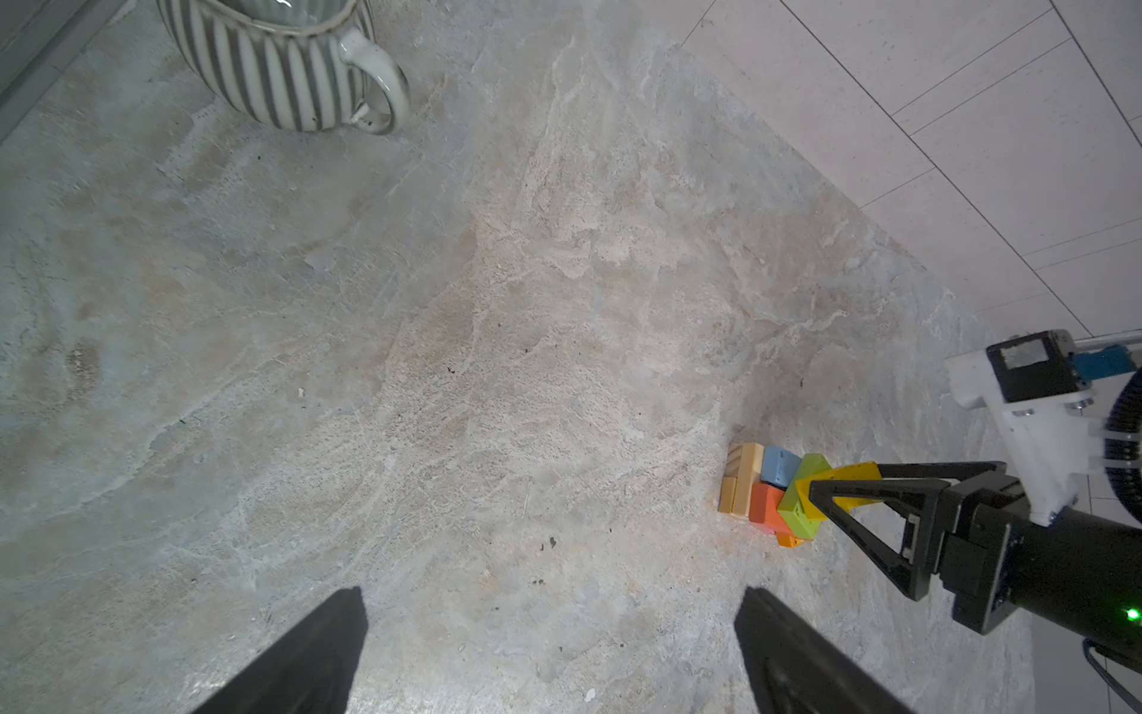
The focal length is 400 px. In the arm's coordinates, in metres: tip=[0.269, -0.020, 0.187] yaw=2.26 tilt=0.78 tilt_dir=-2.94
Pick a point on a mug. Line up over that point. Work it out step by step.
Mug: at (278, 61)
Going straight down, the gripper lands at: (426, 524)
Gap right in the picture ≈ -0.095 m
Gap up in the picture ≈ 0.220 m
Picture right, in the arm's axes = (cos(yaw), sin(yaw)) = (cos(2.26), sin(2.26)) = (-0.636, 0.772)
Picture up, in the arm's axes = (-sin(yaw), cos(yaw)) = (-0.772, -0.636)
Move = gap right × picture right + gap up × picture up = -0.095 × (-0.636, 0.772) + 0.220 × (-0.772, -0.636) = (-0.109, -0.213) m
New position = tip + move = (0.269, -0.020) + (-0.109, -0.213) = (0.160, -0.233) m
Distance to move = √((-0.109)² + (-0.213)²) = 0.239 m
Lined up to begin with (within 0.02 m)? 0.239 ≥ 0.02, so no
